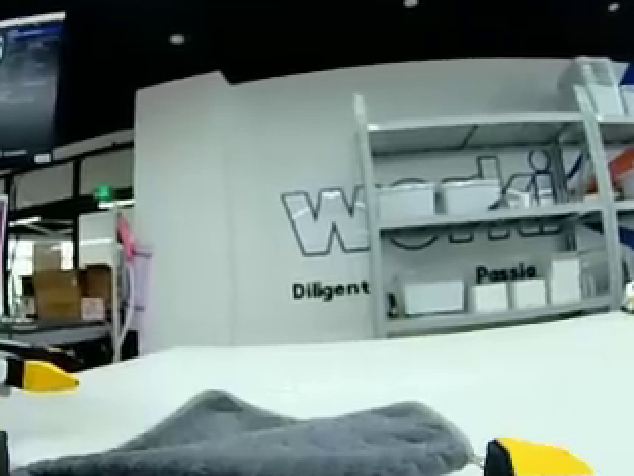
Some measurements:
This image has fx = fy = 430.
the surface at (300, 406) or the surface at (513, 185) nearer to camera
The surface at (300, 406).
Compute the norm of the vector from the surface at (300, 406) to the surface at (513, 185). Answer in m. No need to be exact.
2.8 m.
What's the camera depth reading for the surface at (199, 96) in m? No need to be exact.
3.0 m.
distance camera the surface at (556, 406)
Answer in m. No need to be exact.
0.4 m.
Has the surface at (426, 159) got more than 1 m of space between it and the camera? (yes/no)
Yes.
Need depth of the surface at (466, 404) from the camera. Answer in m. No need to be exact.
0.5 m.
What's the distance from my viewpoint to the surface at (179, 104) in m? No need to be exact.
3.0 m.
